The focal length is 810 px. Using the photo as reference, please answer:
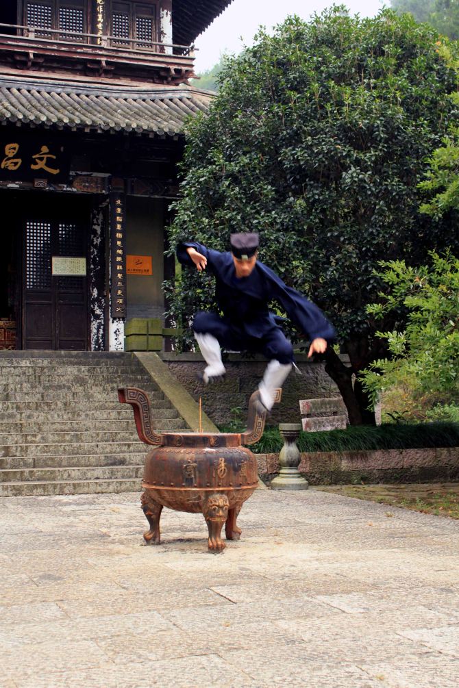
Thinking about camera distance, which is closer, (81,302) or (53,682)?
(53,682)

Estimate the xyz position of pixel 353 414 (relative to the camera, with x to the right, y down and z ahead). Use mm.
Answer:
(2098, 1190, 13648)

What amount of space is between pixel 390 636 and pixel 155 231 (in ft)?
44.9

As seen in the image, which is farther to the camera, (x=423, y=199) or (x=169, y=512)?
(x=423, y=199)

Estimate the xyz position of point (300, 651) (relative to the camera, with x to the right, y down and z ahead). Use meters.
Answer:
(0.34, 1.50, 3.94)

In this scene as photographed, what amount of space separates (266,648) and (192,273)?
874 centimetres

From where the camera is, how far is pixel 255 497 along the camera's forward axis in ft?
33.0

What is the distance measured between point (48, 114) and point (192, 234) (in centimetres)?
455

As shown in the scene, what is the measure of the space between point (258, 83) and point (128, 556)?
26.9ft

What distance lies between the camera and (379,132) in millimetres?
11070

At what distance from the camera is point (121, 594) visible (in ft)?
16.3

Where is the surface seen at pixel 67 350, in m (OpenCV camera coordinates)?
(-3.20, 0.14, 16.00)

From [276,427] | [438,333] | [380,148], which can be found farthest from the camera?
[276,427]

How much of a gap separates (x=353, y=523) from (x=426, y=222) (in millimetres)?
5108

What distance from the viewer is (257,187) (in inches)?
459

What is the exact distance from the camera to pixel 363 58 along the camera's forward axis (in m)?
11.8

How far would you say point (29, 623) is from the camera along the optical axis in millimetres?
4363

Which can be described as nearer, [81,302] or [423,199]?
[423,199]

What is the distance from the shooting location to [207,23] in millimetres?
21719

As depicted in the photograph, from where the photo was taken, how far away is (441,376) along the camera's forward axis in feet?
27.0

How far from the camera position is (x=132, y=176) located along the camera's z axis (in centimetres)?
1619

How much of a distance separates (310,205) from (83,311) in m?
7.24

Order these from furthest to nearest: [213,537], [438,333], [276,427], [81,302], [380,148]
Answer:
1. [81,302]
2. [276,427]
3. [380,148]
4. [438,333]
5. [213,537]
